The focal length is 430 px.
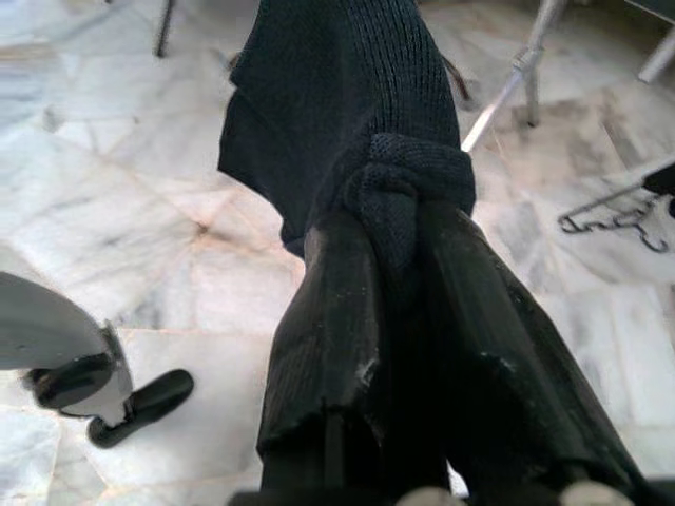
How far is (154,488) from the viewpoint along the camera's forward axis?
0.726 metres

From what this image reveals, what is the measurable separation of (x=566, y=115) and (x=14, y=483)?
156.4cm

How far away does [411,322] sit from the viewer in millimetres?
67

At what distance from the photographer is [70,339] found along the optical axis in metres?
0.409

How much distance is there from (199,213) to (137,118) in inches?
15.93

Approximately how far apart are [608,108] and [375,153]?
59.07 inches

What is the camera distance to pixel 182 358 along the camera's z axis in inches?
33.62

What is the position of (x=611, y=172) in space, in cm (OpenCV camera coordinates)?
(73.6, -20.3, 113.7)

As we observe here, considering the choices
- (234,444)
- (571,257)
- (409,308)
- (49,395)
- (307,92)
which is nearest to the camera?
(409,308)

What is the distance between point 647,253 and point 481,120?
51.0cm

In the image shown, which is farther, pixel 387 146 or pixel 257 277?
pixel 257 277

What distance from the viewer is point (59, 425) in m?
0.777

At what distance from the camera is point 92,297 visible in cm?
91.8

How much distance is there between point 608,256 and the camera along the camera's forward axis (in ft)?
3.255

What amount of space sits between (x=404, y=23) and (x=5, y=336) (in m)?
0.397

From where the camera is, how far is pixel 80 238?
0.995m

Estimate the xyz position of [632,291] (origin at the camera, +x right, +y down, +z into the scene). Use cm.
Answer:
(66.0, 9.9, 94.6)

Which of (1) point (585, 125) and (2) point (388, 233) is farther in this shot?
(1) point (585, 125)

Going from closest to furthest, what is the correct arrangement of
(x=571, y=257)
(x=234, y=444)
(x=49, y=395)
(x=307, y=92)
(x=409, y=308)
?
1. (x=409, y=308)
2. (x=307, y=92)
3. (x=49, y=395)
4. (x=234, y=444)
5. (x=571, y=257)

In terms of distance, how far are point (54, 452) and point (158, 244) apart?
45.5 cm

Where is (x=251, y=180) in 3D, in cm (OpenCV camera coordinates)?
(-3.9, -3.0, 19.3)

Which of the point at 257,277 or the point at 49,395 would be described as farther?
the point at 257,277

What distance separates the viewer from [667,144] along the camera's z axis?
1201 millimetres
